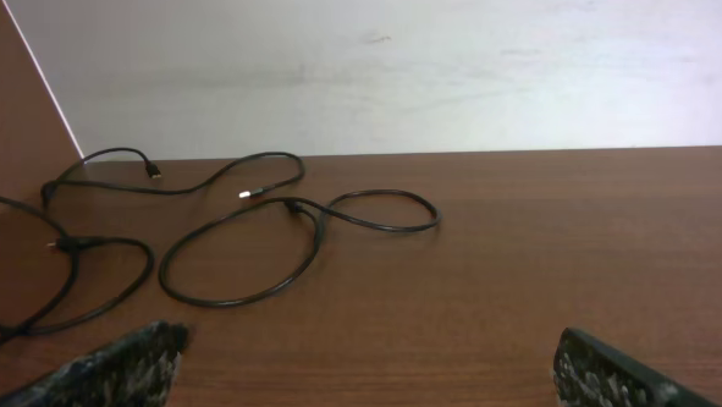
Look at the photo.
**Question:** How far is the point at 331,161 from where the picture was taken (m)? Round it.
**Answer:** 0.62 metres, roughly.

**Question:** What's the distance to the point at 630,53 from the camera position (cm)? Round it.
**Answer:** Somewhere near 52 centimetres.

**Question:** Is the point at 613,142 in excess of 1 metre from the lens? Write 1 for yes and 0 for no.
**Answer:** 0

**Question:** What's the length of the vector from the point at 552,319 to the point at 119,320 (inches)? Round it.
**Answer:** Approximately 15 inches.

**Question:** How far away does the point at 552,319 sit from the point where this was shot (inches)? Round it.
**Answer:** It's about 12 inches away.

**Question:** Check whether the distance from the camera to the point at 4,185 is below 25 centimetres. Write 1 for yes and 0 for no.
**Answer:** 0

